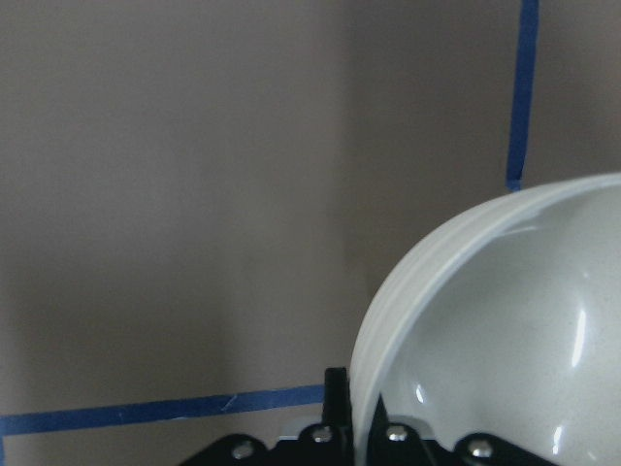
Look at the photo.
Query: Tell which is farther away: the spot at pixel <379, 319> or the spot at pixel <238, 245>.
Result: spot at pixel <238, 245>
Query: Which is nearest the camera out of the spot at pixel <188, 332> and the spot at pixel <579, 319>?
Result: spot at pixel <579, 319>
Query: Find the real distance, not the image one, between the spot at pixel <564, 78> and the spot at pixel <579, 319>. I need it in mm.
Result: 124
Query: Depth of the spot at pixel <90, 437> from the viewer (mm)?
Result: 233
